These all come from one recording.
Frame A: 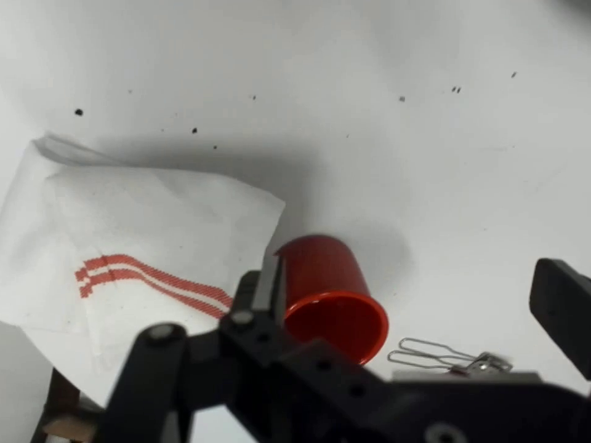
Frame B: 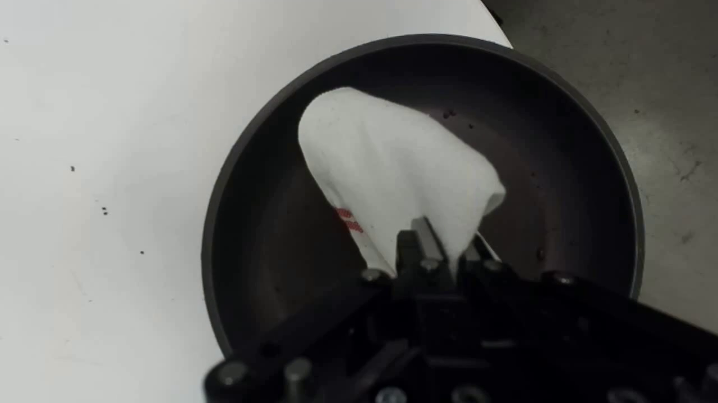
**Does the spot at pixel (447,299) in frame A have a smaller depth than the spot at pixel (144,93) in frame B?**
nope

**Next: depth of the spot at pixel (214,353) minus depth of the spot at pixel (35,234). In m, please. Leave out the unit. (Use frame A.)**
-0.208

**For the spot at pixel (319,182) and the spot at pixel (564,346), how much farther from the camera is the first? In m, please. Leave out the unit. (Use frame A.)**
0.221

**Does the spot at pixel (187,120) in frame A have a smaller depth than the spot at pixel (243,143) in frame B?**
nope

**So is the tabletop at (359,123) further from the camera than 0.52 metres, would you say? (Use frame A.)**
nope

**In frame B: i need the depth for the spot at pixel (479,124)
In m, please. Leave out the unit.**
0.329

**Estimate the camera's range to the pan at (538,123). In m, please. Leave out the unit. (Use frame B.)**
0.312

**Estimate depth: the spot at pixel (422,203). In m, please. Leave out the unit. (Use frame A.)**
0.382

